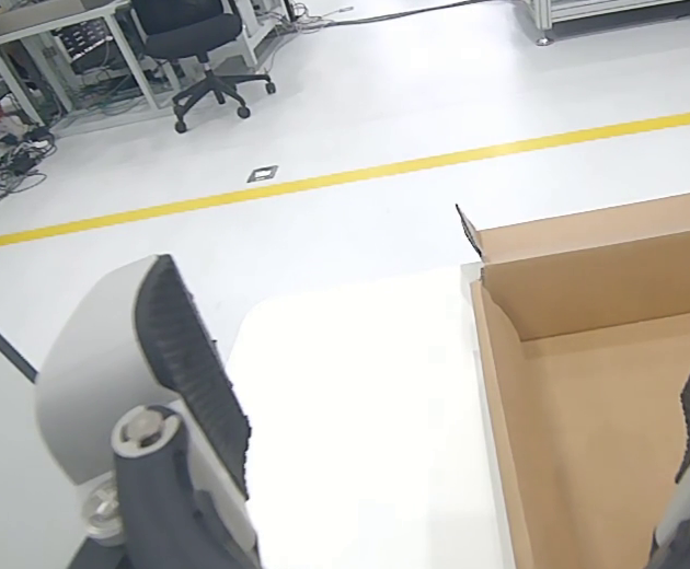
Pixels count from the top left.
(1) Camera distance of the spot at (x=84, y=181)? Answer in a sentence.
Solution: That's 9.4 ft.
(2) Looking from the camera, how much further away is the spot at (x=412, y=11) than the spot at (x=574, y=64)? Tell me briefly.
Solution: 4.5 ft behind.
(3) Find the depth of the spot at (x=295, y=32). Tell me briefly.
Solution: Roughly 13.2 ft from the viewpoint.
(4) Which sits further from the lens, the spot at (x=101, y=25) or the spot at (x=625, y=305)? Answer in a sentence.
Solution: The spot at (x=101, y=25) lies farther out.
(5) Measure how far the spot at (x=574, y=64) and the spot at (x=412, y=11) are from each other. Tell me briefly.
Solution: About 5.8 ft.
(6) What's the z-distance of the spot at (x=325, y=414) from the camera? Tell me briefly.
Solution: Approximately 1.3 ft.
